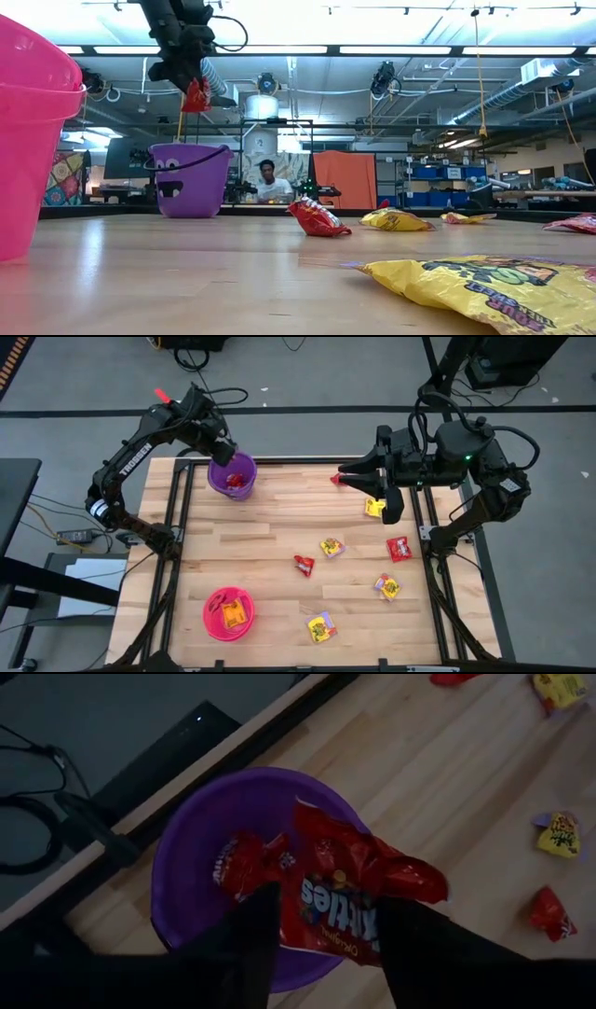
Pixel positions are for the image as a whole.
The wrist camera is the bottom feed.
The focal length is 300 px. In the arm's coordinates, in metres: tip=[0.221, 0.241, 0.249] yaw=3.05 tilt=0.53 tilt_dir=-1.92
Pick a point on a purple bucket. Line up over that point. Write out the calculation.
Purple bucket: at (178, 873)
Spot straight below the gripper: (326, 896)
Offset right in the image ≈ -0.086 m
Offset up in the image ≈ 0.018 m
Image right, in the arm's axes = (cos(yaw), sin(yaw)) = (cos(3.05), sin(3.05)) = (-0.996, 0.091)
Image up, in the arm's axes = (-sin(yaw), cos(yaw)) = (-0.091, -0.996)
Move = offset right × image right + offset up × image up = -0.086 × (-0.996, 0.091) + 0.018 × (-0.091, -0.996) = (0.084, -0.026) m
Goal = tip + move = (0.221, 0.241) + (0.084, -0.026) = (0.305, 0.215) m
Distance to move = √(0.084² + (-0.026)²) = 0.088 m
Lined up before moving (within 0.02 m)? 0.088 ≥ 0.02, so no
